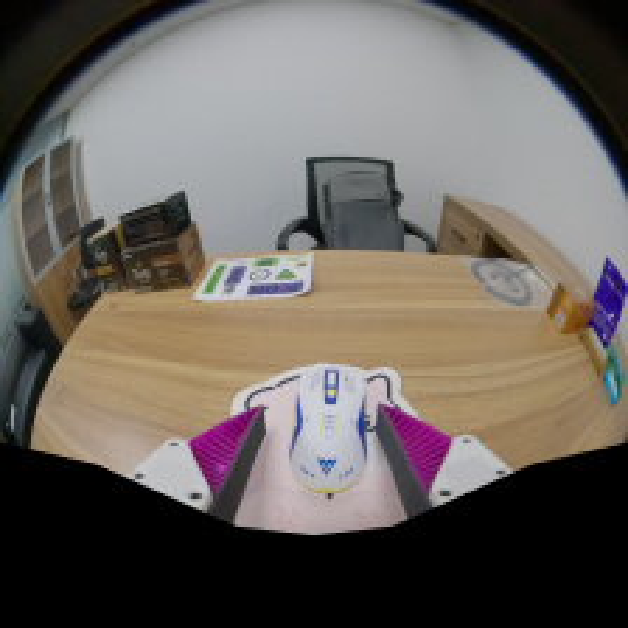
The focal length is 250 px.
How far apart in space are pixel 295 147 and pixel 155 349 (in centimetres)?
142.5

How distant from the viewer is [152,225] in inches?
13.40

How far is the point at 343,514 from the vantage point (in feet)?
0.466

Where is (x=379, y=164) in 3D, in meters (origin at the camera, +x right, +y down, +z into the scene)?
(0.319, -0.728, 1.006)

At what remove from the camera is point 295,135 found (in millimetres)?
1194

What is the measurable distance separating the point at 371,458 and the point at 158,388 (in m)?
0.252

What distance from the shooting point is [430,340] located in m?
0.294

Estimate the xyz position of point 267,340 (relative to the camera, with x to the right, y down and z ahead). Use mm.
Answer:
(-59, 35, 307)

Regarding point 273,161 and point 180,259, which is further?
point 273,161

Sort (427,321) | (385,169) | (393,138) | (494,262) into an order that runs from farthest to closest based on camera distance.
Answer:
(393,138) → (385,169) → (494,262) → (427,321)

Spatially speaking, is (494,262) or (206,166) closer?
(494,262)

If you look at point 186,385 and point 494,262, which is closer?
point 186,385

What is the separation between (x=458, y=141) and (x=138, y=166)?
2.278 metres

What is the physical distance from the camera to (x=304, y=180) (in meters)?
1.379

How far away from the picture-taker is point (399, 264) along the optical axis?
44.7 cm

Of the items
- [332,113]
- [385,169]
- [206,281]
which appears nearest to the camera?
[206,281]

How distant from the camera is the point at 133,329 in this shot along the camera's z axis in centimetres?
32.9

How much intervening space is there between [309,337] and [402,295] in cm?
16.7

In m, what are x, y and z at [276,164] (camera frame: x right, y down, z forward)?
(-0.238, -0.928, 1.310)

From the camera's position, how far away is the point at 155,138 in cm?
109.0

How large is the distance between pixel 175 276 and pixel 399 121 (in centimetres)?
150.8

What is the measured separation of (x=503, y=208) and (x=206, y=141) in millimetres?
1899

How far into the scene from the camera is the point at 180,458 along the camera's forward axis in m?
0.080
